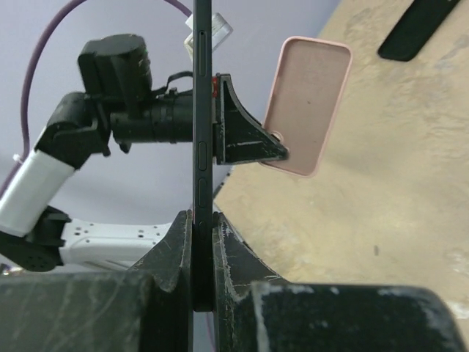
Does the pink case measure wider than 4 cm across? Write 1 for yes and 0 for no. 1
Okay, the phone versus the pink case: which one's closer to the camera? The phone.
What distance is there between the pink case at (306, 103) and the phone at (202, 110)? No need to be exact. 27 cm.
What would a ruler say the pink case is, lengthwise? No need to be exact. 15 cm.
